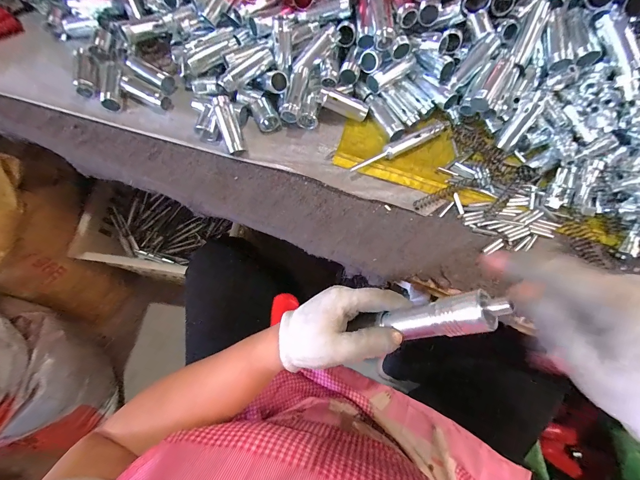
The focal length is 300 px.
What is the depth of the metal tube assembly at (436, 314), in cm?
22.9
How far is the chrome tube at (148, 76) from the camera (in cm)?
41.7
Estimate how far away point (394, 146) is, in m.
0.378
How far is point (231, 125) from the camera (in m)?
0.368
